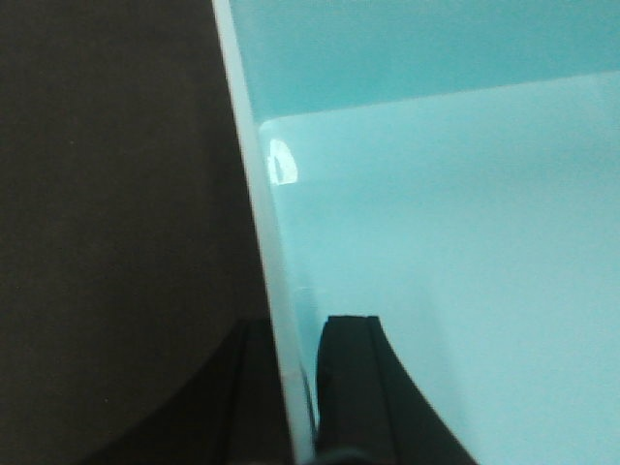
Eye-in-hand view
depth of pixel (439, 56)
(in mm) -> 220
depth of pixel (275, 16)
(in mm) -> 186
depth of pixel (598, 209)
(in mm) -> 218
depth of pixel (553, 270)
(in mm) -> 208
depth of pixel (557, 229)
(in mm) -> 214
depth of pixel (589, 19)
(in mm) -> 215
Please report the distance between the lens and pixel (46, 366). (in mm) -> 322
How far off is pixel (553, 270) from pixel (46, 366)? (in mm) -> 311
